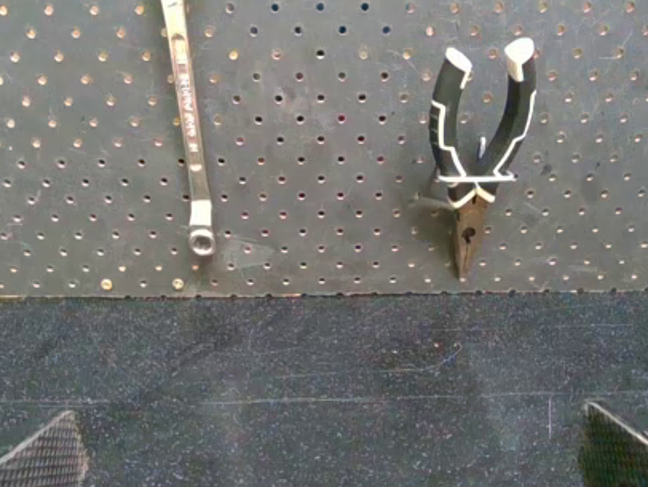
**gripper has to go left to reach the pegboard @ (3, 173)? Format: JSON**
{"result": true}

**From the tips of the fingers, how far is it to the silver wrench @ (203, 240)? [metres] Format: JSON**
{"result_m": 0.280}

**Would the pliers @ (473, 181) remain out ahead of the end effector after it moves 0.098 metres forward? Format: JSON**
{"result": true}

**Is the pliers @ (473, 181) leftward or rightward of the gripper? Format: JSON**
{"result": "right"}

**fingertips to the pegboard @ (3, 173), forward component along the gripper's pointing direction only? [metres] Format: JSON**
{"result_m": 0.238}

